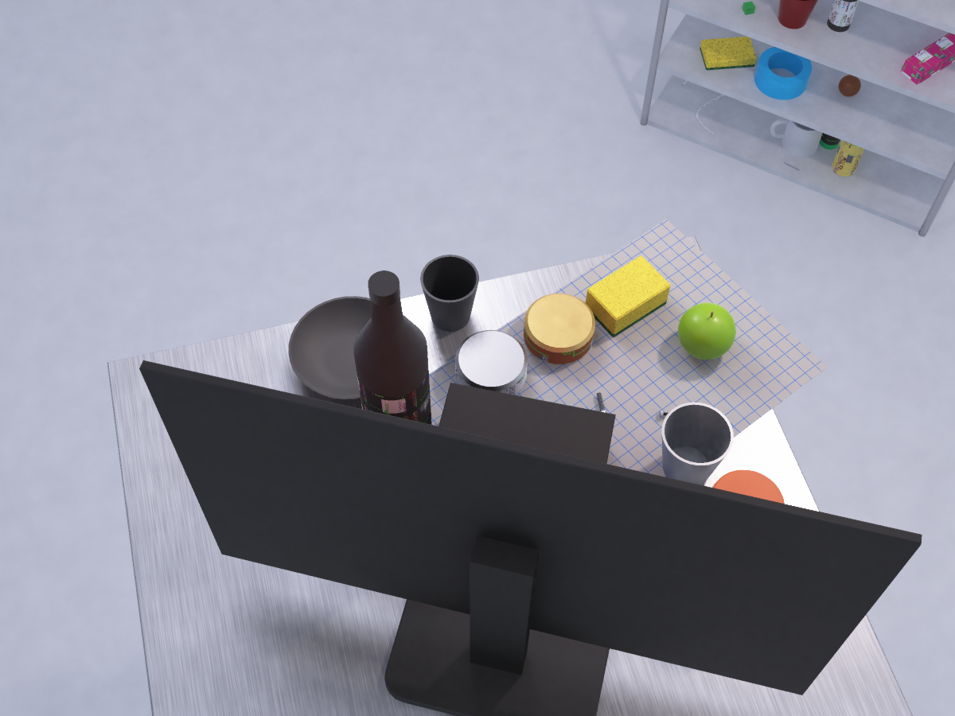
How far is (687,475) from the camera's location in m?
1.339

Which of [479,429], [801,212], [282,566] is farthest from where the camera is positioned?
[801,212]

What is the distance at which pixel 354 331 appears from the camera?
148.4 cm

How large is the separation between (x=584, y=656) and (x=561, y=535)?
311mm

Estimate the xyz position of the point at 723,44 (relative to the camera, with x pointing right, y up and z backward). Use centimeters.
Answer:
(54.7, 69.7, -271.0)

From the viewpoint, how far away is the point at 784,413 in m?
2.466

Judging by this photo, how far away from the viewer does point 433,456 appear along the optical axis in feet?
3.092

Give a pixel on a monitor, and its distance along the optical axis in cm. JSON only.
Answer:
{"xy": [525, 547], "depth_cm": 104.0}

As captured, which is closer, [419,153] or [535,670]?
[535,670]

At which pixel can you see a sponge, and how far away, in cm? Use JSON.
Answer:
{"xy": [627, 296], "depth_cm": 146.8}

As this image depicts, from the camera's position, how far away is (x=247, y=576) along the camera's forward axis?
1.322 meters

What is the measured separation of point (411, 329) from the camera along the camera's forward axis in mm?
1228

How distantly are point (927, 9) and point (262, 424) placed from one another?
181.5 centimetres

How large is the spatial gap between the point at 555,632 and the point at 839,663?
12.29 inches

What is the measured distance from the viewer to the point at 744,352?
4.839 feet

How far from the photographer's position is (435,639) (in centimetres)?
127.5

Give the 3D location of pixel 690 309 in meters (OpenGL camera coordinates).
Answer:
(0.252, 0.058, -1.447)

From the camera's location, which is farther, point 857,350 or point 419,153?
point 419,153

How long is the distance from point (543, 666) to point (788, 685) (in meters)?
0.248
